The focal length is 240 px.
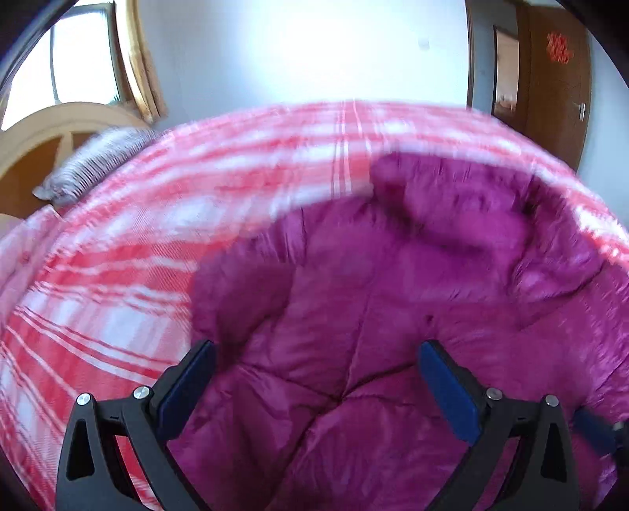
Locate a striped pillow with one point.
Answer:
[98, 161]

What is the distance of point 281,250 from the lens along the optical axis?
6.33 inches

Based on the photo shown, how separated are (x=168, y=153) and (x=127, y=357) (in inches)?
25.85

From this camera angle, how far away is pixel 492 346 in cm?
10.3

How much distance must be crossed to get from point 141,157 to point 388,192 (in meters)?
0.911

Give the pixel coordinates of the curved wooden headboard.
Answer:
(59, 130)

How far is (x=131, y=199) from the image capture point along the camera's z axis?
353 millimetres

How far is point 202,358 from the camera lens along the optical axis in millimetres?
87

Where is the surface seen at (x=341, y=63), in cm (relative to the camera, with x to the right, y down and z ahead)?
(18.5, -155.8, 132.5)

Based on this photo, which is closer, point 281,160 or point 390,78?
point 281,160

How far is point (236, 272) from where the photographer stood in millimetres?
145

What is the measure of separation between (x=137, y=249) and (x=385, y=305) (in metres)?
0.280

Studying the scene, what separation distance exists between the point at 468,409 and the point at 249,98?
6.997 ft

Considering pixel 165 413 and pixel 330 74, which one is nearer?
pixel 165 413

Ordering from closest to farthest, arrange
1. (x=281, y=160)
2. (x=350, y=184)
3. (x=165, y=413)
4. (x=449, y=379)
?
1. (x=165, y=413)
2. (x=449, y=379)
3. (x=350, y=184)
4. (x=281, y=160)

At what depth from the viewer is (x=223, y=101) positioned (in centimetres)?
152.6

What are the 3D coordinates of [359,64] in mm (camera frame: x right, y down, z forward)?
(320, -1561, 1317)

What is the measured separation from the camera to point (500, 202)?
189mm

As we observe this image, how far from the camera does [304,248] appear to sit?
0.511 ft
